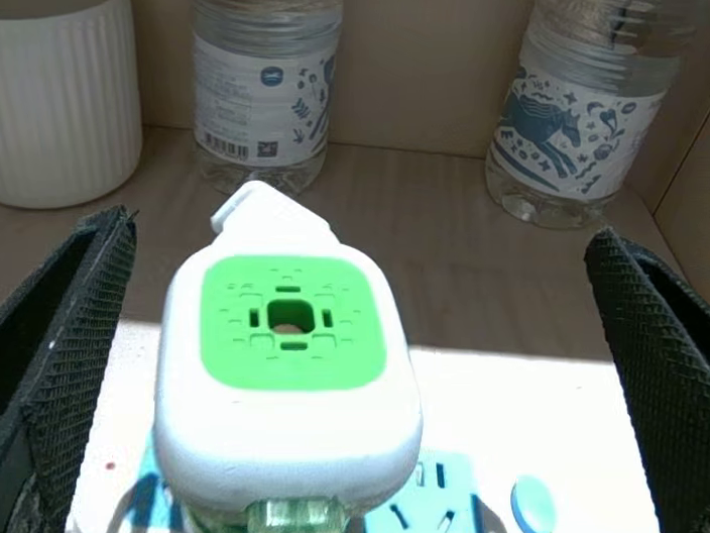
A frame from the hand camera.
Based on this photo, what's the distance between the surface at (86, 96) and the surface at (246, 422)? 23.0 centimeters.
The surface at (13, 46): how much farther than the surface at (256, 509)? 14.7 centimeters.
Guess how far the surface at (256, 111) is from the lens. 30.2 centimeters.
What's the camera's distance to the surface at (246, 422)? 10.6 centimeters.
i need the depth for the surface at (86, 96) 28.4 centimeters.
